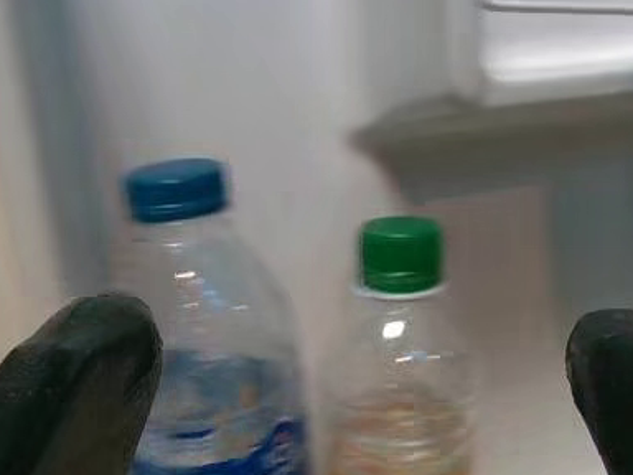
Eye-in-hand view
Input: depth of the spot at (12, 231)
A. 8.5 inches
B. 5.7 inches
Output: A
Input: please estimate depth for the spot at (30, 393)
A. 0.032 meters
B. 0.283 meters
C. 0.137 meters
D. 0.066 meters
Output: D
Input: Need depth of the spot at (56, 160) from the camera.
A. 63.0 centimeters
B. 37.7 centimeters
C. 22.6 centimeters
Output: C
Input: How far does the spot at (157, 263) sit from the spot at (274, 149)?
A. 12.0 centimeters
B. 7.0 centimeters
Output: B
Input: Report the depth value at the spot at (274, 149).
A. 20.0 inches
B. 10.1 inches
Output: B
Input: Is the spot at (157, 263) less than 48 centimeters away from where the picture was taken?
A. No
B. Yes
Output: B
